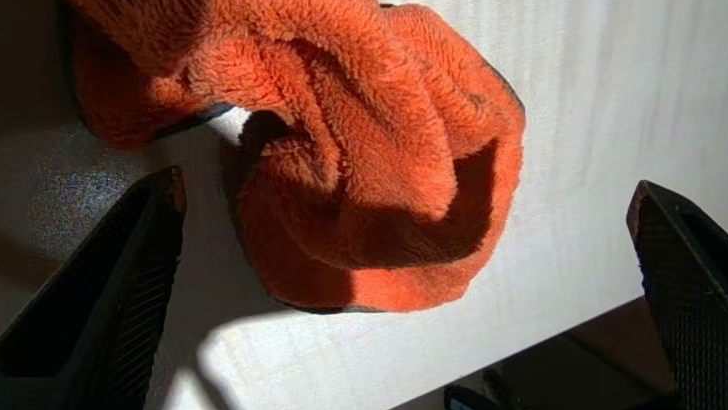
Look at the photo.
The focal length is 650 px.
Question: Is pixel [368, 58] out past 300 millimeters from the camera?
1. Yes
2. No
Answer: 2. No

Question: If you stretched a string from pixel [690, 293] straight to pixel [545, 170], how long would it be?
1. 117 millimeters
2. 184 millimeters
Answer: 2. 184 millimeters

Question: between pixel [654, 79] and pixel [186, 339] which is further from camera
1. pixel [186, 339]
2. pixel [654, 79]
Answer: 2. pixel [654, 79]

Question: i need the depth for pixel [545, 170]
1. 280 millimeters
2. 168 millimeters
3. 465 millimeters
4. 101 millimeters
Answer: 1. 280 millimeters

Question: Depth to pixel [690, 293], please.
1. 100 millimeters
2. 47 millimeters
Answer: 1. 100 millimeters

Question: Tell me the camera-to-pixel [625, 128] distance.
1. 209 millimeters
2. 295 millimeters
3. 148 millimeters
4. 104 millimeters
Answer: 2. 295 millimeters

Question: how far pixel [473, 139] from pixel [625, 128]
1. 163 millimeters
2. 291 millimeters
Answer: 1. 163 millimeters

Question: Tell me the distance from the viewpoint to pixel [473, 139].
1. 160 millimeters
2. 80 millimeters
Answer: 1. 160 millimeters

